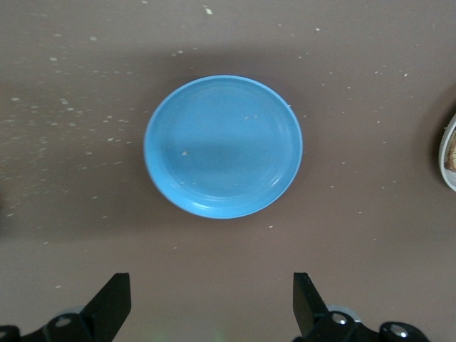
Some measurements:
For the fingertips to be even with the blue plate at (222,146), the arm must advance 20.7cm.
